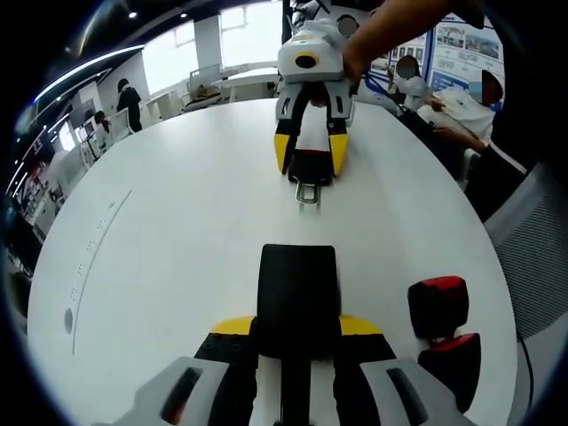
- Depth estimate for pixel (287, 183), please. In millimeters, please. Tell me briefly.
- Pixel (287, 183) sits 216 millimeters from the camera.
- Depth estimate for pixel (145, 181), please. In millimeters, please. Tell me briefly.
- Pixel (145, 181) sits 247 millimeters from the camera.
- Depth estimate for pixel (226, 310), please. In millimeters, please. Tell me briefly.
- Pixel (226, 310) sits 128 millimeters from the camera.
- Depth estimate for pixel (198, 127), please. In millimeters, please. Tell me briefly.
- Pixel (198, 127) sits 378 millimeters from the camera.
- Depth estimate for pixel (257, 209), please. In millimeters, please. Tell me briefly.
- Pixel (257, 209) sits 191 millimeters from the camera.
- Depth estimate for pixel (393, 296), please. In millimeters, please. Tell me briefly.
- Pixel (393, 296) sits 129 millimeters from the camera.
